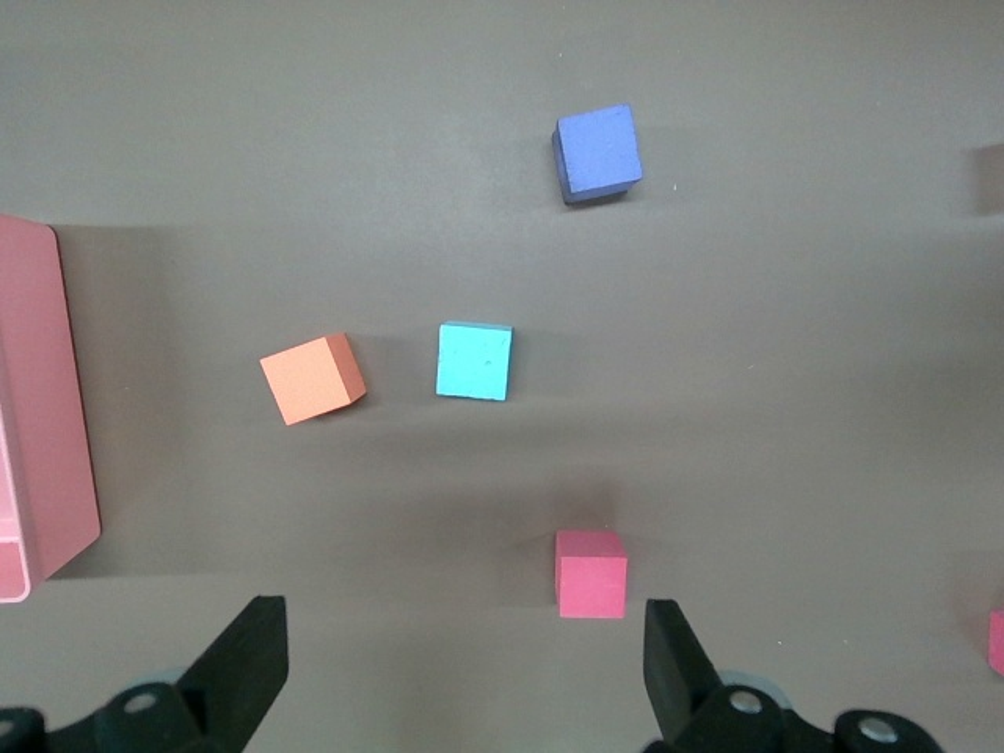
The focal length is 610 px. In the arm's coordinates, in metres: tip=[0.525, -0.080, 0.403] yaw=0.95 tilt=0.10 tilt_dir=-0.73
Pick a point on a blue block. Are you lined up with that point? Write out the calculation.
Blue block: pixel (593, 141)
Spot straight below the gripper: (499, 380)
Offset right in the image: about 0.078 m
Offset up in the image: about 0.188 m
Image right, in the arm's axes = (cos(yaw), sin(yaw)) = (cos(0.95), sin(0.95)) = (0.582, 0.813)
Image up, in the arm's axes = (-sin(yaw), cos(yaw)) = (-0.813, 0.582)
Move = offset right * image right + offset up * image up = 0.078 * (0.582, 0.813) + 0.188 * (-0.813, 0.582) = (-0.107, 0.173) m
New position = tip + move = (0.525, -0.080) + (-0.107, 0.173) = (0.418, 0.093) m
Length of the move = sqrt((-0.107)^2 + 0.173^2) = 0.203 m
Lined up (within 0.02 m)? 0.203 >= 0.02, so no
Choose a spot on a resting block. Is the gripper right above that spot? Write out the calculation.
Resting block: pixel (316, 377)
Spot straight below the gripper: (499, 380)
Offset right in the image: about -0.152 m
Offset up in the image: about 0.006 m
Image right, in the arm's axes = (cos(yaw), sin(yaw)) = (cos(0.95), sin(0.95)) = (0.582, 0.813)
Image up, in the arm's axes = (-sin(yaw), cos(yaw)) = (-0.813, 0.582)
Move = offset right * image right + offset up * image up = -0.152 * (0.582, 0.813) + 0.006 * (-0.813, 0.582) = (-0.093, -0.120) m
New position = tip + move = (0.525, -0.080) + (-0.093, -0.120) = (0.432, -0.200) m
Length of the move = sqrt((-0.093)^2 + (-0.120)^2) = 0.152 m
Lined up (within 0.02 m)? 0.152 >= 0.02, so no
